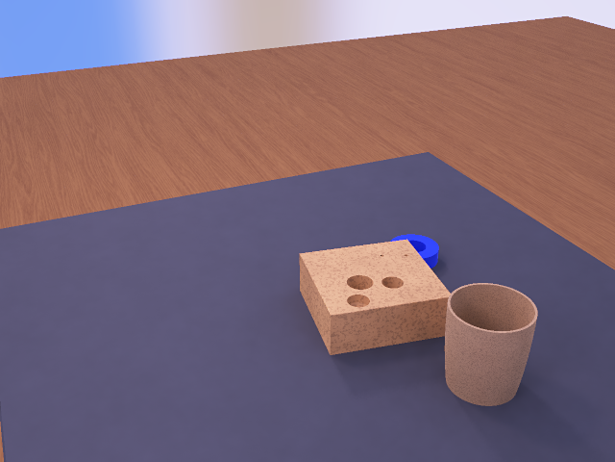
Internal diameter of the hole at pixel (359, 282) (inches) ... 1.2
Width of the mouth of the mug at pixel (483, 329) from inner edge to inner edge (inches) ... 3.1
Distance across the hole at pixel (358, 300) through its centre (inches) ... 1.0
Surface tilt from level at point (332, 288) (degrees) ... 0
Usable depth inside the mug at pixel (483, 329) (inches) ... 3.5
